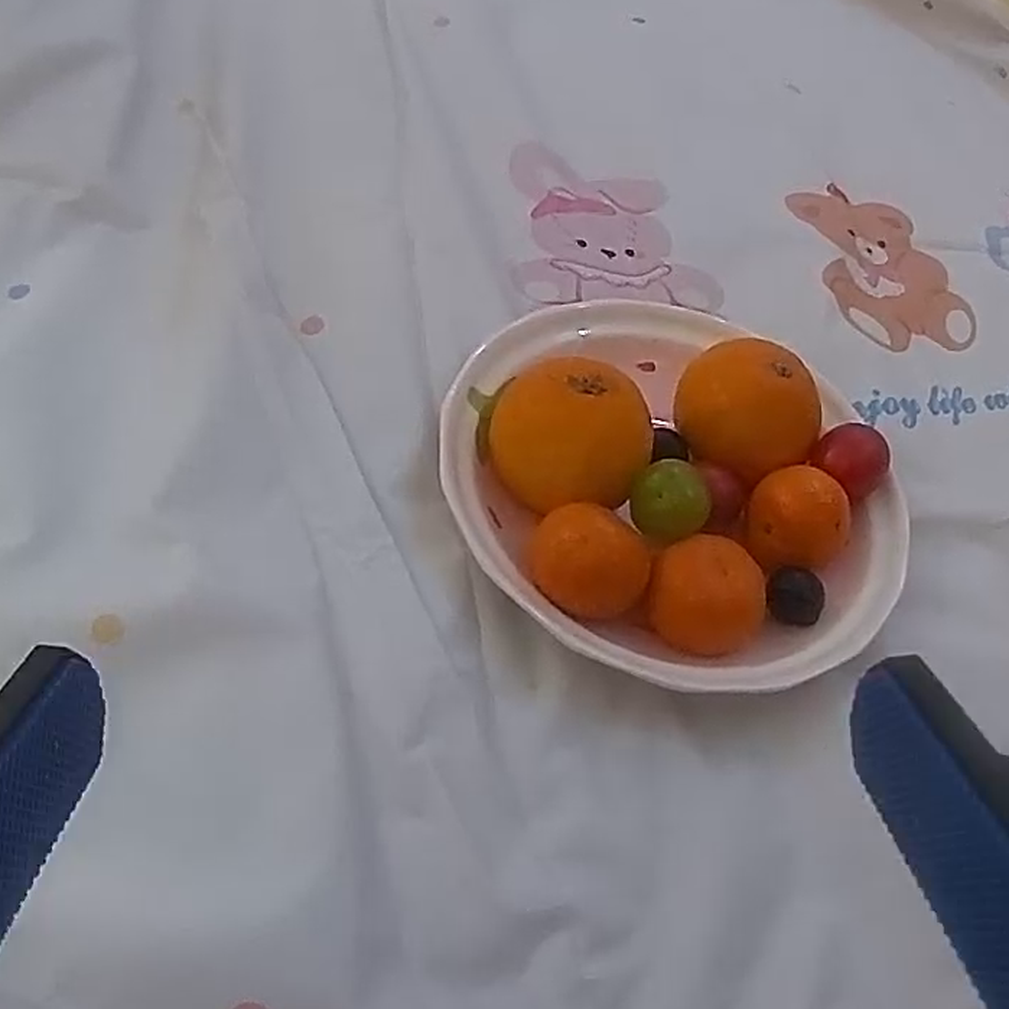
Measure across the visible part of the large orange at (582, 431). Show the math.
True size ≈ 6.2 cm
Opposite edges: (486, 441), (651, 424)
Apparent size = √((651 - 486)² + (441 - 424)²) = 166 px
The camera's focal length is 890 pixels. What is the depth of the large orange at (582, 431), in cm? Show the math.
Depth = focal length · true size / apparent size = 890 · 6.2 / 166 = 33.2 cm
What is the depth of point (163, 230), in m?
0.40
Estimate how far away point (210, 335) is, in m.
0.35
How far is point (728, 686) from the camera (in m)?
0.27
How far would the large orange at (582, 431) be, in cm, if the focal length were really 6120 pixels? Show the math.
Depth = focal length · true size / apparent size = 6120 · 6.2 / 166 = 228.6 cm
